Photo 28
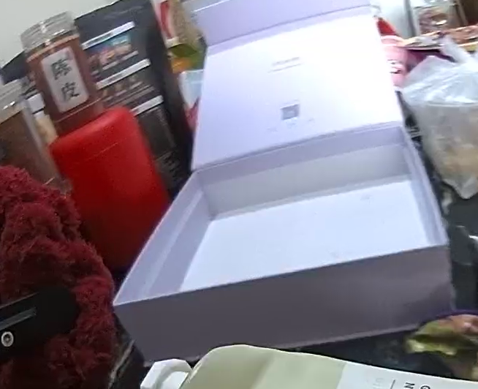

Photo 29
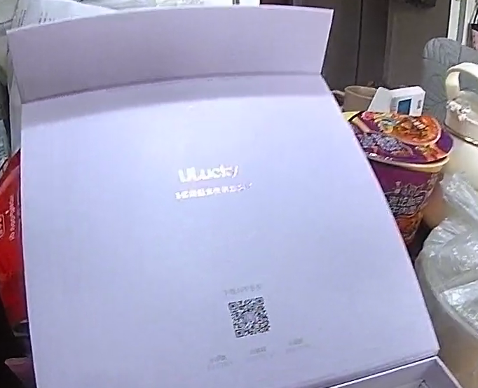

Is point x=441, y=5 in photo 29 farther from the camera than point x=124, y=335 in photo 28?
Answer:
Yes
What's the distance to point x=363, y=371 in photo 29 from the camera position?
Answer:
21.1 centimetres
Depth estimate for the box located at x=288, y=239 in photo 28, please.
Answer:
40.1 centimetres
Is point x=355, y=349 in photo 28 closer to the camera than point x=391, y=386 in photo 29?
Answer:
No
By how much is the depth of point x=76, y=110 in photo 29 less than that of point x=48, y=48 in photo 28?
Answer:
13.5 centimetres
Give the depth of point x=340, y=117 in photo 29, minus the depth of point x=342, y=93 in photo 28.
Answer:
-15.7 centimetres
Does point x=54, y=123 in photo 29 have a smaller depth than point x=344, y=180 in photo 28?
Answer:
Yes
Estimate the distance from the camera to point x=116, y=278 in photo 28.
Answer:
45.7 centimetres
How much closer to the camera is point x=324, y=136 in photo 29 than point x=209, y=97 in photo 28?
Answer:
25.3 centimetres
